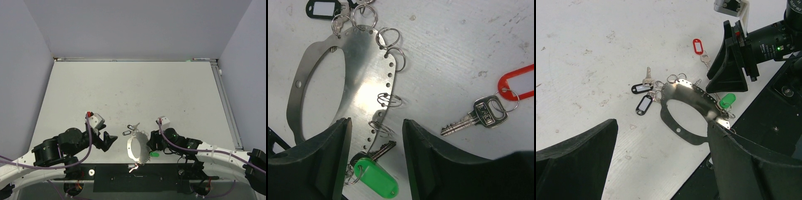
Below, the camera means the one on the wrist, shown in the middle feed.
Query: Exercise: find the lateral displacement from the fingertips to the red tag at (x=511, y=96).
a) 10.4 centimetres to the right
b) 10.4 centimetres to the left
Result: a) 10.4 centimetres to the right
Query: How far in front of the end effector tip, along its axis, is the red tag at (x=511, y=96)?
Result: 0.7 centimetres
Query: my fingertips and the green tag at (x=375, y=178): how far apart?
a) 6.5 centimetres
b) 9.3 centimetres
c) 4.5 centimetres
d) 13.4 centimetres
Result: a) 6.5 centimetres
